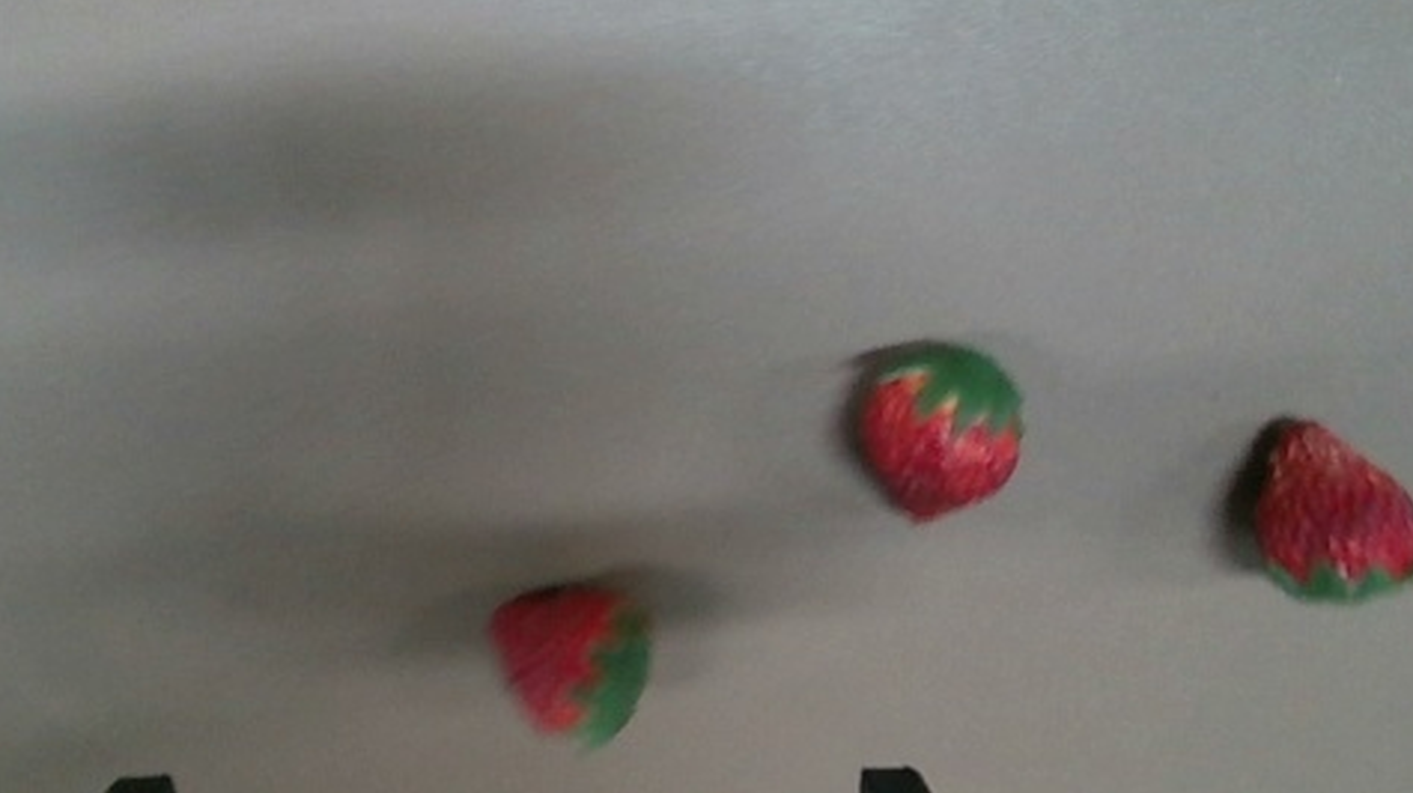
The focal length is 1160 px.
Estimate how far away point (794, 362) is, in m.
0.248
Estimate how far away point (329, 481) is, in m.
0.256
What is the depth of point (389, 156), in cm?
23.6
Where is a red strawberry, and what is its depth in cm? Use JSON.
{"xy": [937, 412], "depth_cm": 22.5}
